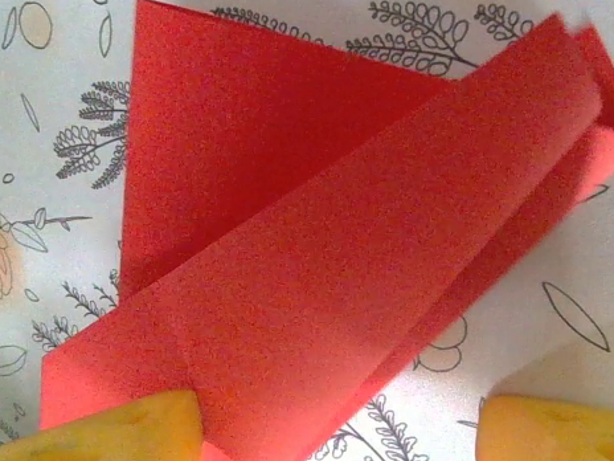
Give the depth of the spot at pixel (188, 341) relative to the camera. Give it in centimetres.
9.3 centimeters

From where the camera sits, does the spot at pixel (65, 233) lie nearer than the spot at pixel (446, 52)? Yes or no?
no

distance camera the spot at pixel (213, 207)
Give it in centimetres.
9.5 centimeters

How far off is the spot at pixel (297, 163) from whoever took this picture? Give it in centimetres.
8.4 centimeters

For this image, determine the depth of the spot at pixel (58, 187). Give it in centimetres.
11.9 centimeters

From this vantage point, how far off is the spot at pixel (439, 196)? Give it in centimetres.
7.1 centimeters

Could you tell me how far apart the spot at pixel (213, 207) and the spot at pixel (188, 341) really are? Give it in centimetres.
2.4 centimeters

